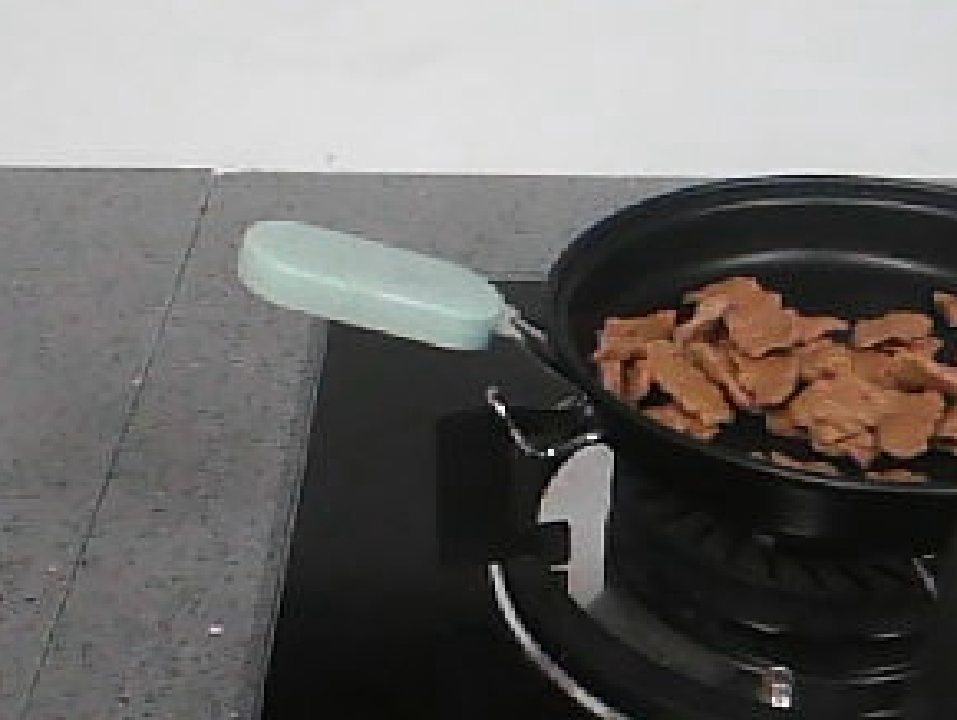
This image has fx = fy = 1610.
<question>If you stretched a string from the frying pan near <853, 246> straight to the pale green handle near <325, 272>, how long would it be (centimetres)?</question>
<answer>18.6 centimetres.</answer>
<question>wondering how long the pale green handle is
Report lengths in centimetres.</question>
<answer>6.6 centimetres.</answer>
